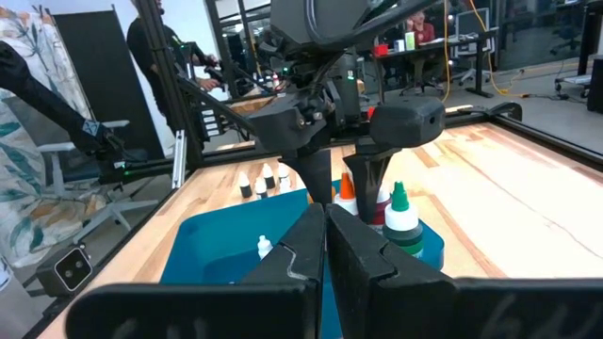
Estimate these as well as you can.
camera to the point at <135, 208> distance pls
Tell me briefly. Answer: The distance between the lens and the point at <135, 208> is 255.4 cm.
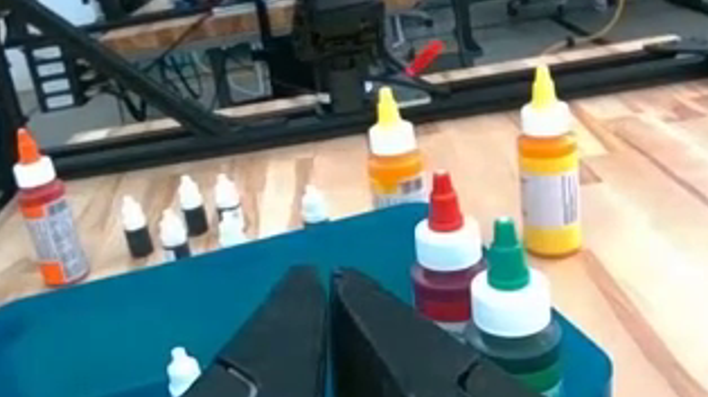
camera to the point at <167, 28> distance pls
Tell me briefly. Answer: The distance between the lens and the point at <167, 28> is 170.8 cm.
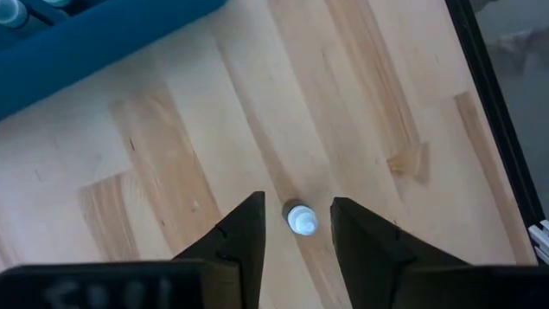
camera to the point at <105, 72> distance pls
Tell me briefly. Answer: The distance between the lens and the point at <105, 72> is 19.5 cm.
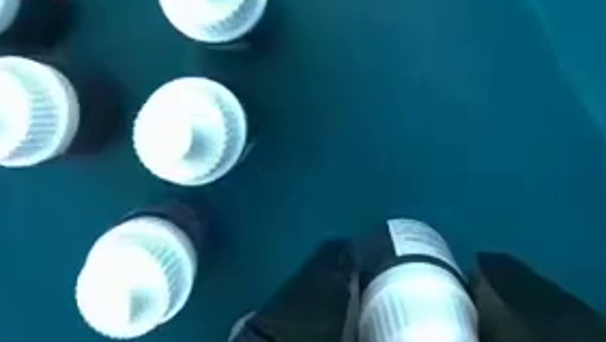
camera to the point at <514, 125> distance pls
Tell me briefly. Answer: The distance between the lens and the point at <514, 125> is 14.7 cm.
